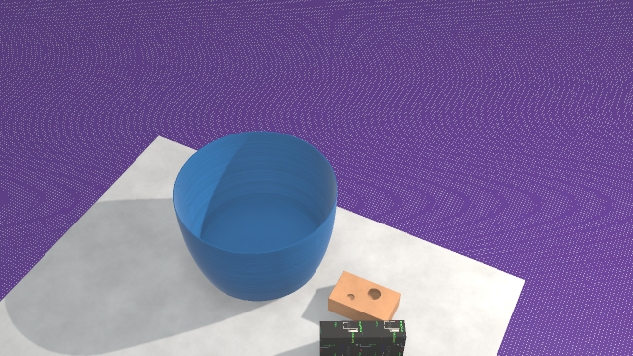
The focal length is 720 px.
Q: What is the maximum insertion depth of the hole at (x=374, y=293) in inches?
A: 0.4
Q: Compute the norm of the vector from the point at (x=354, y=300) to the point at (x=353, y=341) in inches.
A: 3.1
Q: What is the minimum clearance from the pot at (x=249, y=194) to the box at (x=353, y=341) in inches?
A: 3.2
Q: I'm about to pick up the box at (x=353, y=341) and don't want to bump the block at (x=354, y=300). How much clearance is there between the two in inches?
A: 0.4
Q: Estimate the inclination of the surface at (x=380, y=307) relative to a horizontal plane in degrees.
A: 0
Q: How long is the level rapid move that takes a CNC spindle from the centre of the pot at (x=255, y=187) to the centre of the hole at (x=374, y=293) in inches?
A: 8.5
